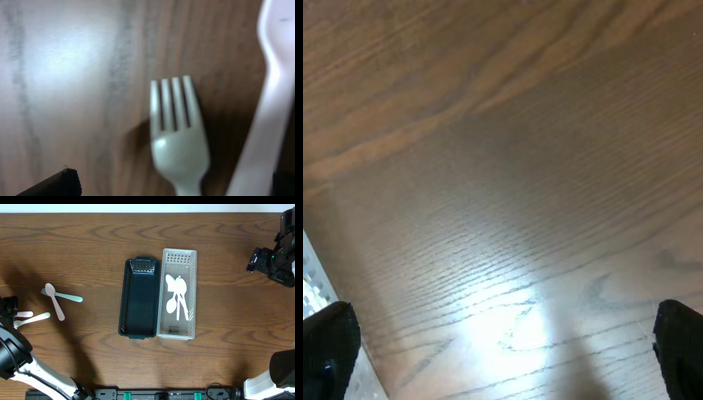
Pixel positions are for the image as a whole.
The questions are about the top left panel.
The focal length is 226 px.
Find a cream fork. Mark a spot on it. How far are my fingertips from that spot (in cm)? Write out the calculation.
Where the fingertips would meet: at (171, 182), depth ≈ 9.5 cm
Cream fork: at (179, 143), depth ≈ 11.2 cm
Forward = object depth - fingertip depth = 11.2 - 9.5 = 1.7 cm
Right of the fingertips ≈ 0.4 cm
Down from the fingertips ≈ -1.3 cm
Distance = sqrt(forward^2 + right^2 + down^2) = sqrt(1.7^2 + 0.4^2 + (-1.3)^2) = 2.2 cm
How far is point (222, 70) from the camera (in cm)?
10.4
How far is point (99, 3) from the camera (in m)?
0.100
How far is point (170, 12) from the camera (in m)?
0.098
